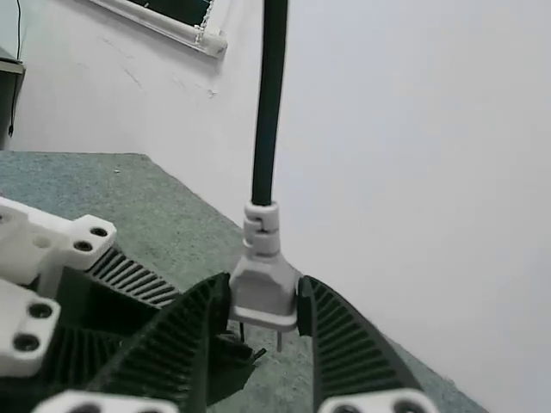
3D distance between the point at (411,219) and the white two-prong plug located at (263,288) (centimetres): 44.3
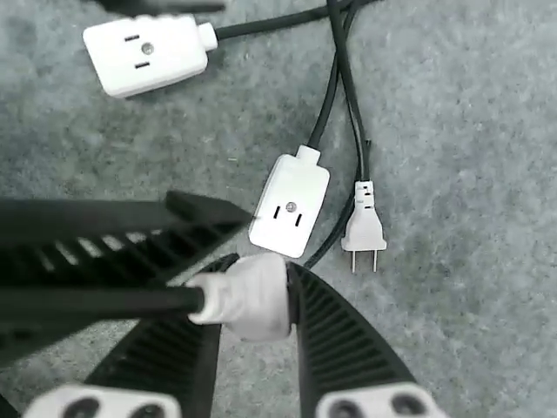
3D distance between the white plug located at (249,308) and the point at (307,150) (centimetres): 12.2
